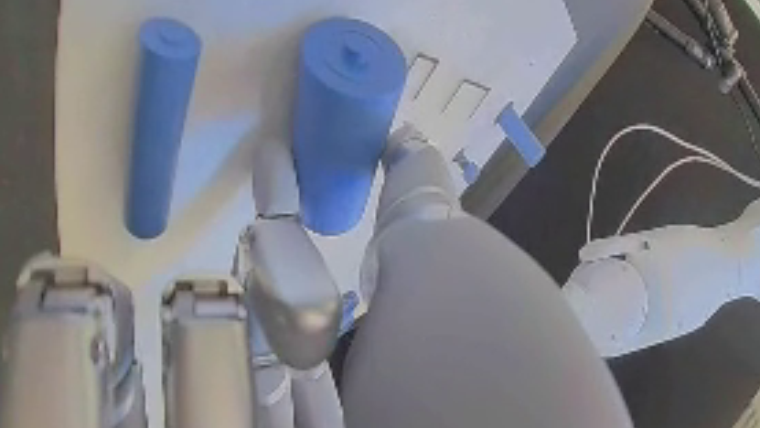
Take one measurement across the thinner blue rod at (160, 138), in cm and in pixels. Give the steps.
Physical size: about 4.8 cm
Endpoints: (152, 237), (171, 21)
Apparent size = sqrt((171 - 152)^2 + (237 - 21)^2) = 217 px
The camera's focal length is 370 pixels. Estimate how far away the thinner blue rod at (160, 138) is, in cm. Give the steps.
Depth = focal length * physical size / apparent size = 370 * 4.8 / 217 = 8.2 cm
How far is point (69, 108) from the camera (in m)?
0.070
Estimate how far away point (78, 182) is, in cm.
8.4
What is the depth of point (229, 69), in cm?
9.7
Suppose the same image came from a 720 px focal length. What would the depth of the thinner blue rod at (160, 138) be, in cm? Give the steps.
Depth = focal length * physical size / apparent size = 720 * 4.8 / 217 = 15.9 cm
